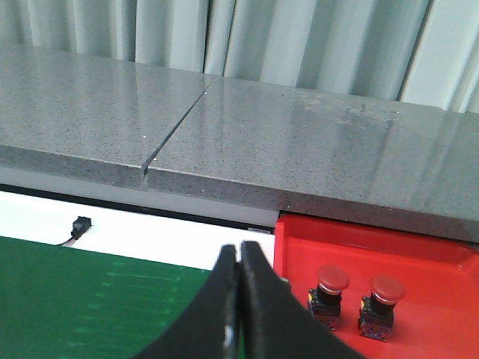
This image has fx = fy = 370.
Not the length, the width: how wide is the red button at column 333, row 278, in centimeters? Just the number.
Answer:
3.6
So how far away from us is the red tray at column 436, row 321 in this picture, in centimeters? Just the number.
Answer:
48.6
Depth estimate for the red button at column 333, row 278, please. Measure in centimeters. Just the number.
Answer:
42.9
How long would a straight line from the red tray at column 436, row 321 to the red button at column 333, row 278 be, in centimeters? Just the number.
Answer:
17.6
